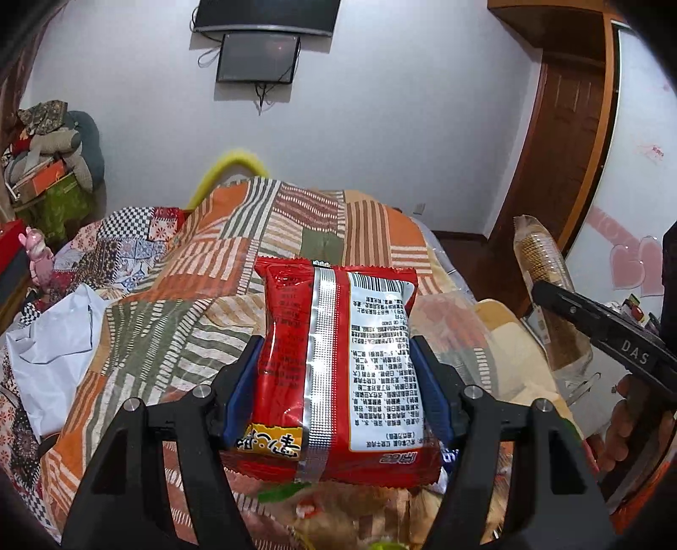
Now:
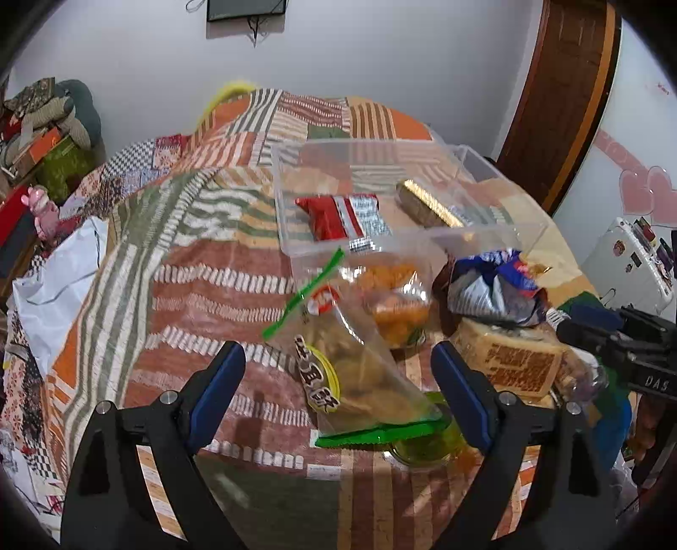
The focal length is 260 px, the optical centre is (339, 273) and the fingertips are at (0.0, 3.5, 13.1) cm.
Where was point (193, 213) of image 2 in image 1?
[186, 356]
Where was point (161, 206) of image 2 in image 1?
[156, 340]
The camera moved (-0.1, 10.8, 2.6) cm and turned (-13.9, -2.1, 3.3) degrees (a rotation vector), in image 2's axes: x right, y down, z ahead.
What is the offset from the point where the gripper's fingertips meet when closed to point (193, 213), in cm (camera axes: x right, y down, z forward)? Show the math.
In image 1: (186, 356)
Lens distortion: too large to triangulate
Depth by eye: about 25.2 cm
Right of the camera: about -16.4 cm
Down from the camera: about -6.8 cm
From the fingertips = (right, down, depth) - fingertips = (-16.4, -6.8, 25.2) - (0.0, 3.5, 13.1) = (-16.4, -10.3, 12.1) cm
Between the fingers? no
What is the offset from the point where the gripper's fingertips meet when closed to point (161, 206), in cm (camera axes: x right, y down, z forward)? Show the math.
In image 1: (156, 340)
Lens distortion: too large to triangulate
Depth by eye: about 24.4 cm
Right of the camera: about -20.8 cm
Down from the camera: about -7.8 cm
From the fingertips = (right, down, depth) - fingertips = (-20.8, -7.8, 24.4) - (0.0, 3.5, 13.1) = (-20.8, -11.3, 11.3) cm
Between the fingers? no
